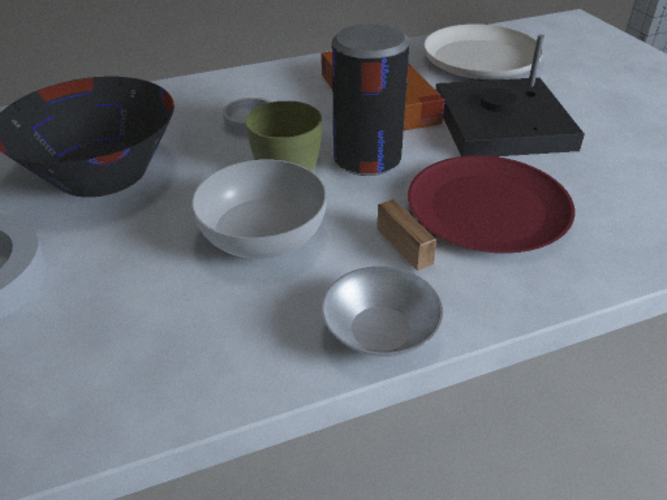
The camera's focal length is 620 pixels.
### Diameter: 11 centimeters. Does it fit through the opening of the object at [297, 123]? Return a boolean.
False

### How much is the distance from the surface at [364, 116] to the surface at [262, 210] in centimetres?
12

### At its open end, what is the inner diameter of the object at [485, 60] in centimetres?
14

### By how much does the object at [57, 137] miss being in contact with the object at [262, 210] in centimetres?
6

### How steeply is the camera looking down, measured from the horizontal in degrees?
41

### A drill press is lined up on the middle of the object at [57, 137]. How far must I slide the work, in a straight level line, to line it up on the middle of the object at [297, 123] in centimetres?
18

